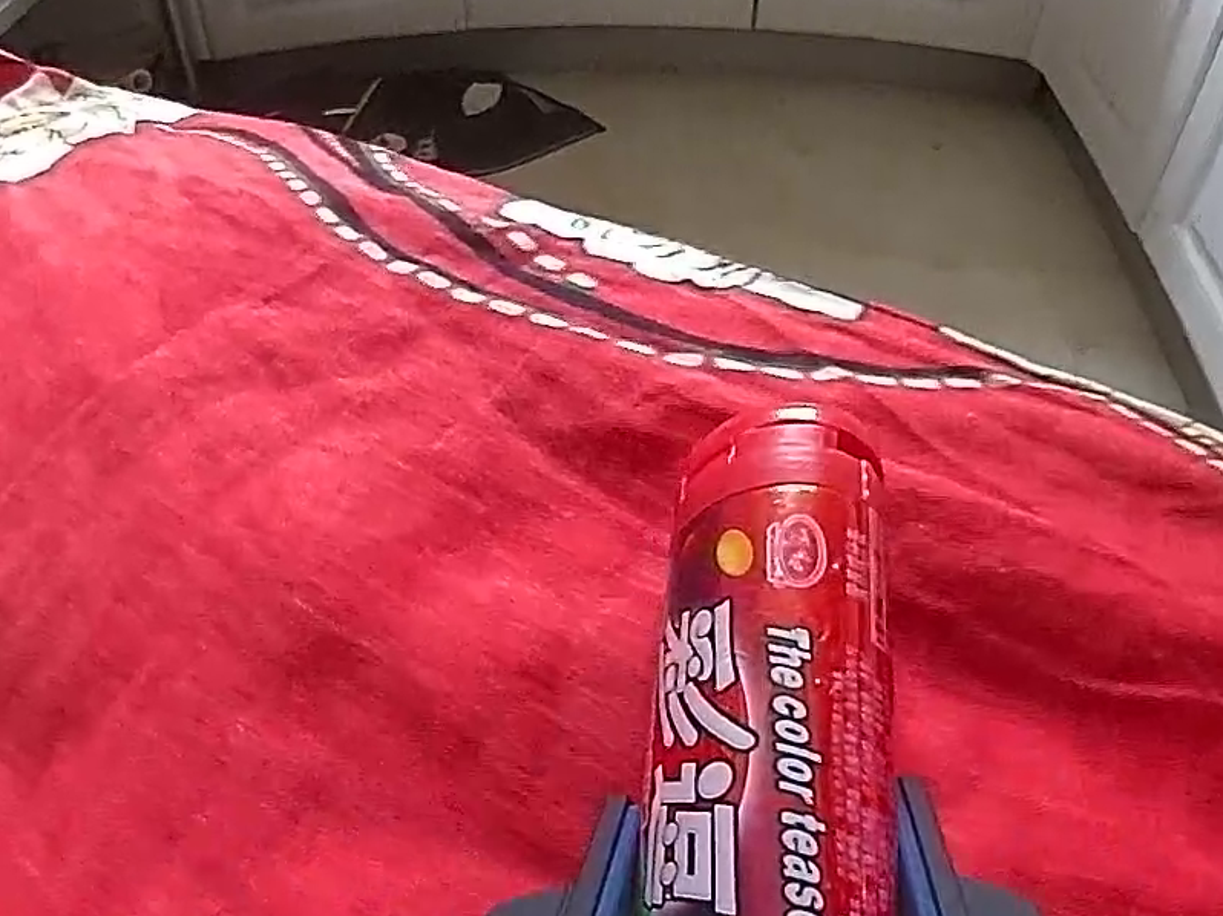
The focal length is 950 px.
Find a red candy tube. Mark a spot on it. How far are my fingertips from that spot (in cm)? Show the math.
Where the fingertips would meet: pixel (747, 847), depth ≈ 13.1 cm
Red candy tube: pixel (773, 665), depth ≈ 10.7 cm
Ahead = object depth - fingertip depth = 10.7 - 13.1 = -2.4 cm
Right of the fingertips ≈ 0.3 cm
Down from the fingertips ≈ -2.7 cm
Total distance = √(ahead² + right² + down²) = √((-2.4)² + 0.3² + (-2.7)²) = 3.6 cm
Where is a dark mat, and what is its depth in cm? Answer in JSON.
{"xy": [474, 114], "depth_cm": 114.1}
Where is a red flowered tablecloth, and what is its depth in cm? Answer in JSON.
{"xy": [140, 544], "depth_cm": 13.0}
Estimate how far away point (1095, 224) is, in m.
1.146
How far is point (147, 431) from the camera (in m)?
0.140
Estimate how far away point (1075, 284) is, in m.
1.077
